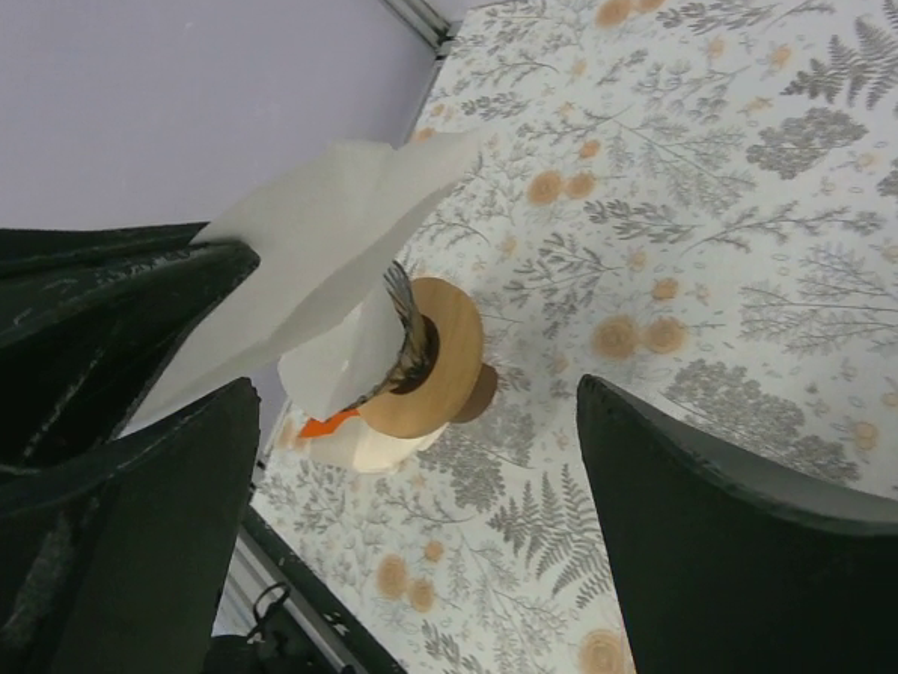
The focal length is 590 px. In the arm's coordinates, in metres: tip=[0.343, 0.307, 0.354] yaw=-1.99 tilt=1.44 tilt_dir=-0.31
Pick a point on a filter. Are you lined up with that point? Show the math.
Filter: pixel (327, 238)
Spot straight below the gripper: (776, 549)
Error right in the picture ~ -0.005 m
Error up in the picture ~ 0.036 m
Picture right, in the arm's axes = (cos(yaw), sin(yaw)) = (cos(-1.99), sin(-1.99)) = (-0.407, -0.913)
Picture up, in the arm's axes = (-sin(yaw), cos(yaw)) = (0.913, -0.407)
Move = error right * picture right + error up * picture up = -0.005 * (-0.407, -0.913) + 0.036 * (0.913, -0.407) = (0.035, -0.010) m
Goal = tip + move = (0.343, 0.307) + (0.035, -0.010) = (0.378, 0.297) m
Length of the move = sqrt(0.035**2 + (-0.010)**2) = 0.036 m
Lined up (within 0.02 m)? 0.036 >= 0.02, so no
